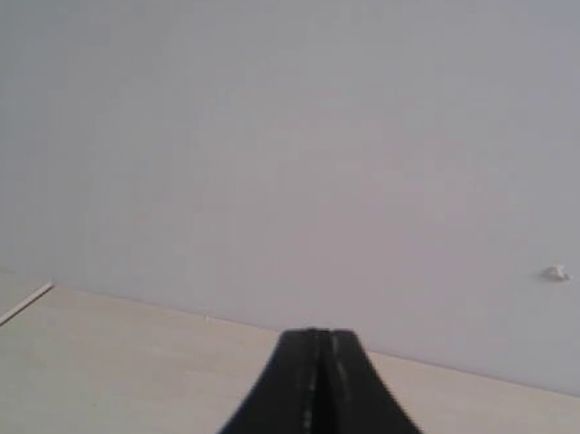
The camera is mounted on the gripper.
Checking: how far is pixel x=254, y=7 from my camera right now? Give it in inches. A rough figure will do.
It's about 21 in away.
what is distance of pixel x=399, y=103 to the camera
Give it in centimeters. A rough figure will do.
55 cm or so.
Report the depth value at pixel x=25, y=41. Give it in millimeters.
607 mm, roughly.
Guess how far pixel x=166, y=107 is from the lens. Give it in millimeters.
It's roughly 600 mm from the lens.
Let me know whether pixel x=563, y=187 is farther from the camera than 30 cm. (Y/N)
Y
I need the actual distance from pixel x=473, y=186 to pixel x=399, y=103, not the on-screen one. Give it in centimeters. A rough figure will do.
Best guess: 10 cm.
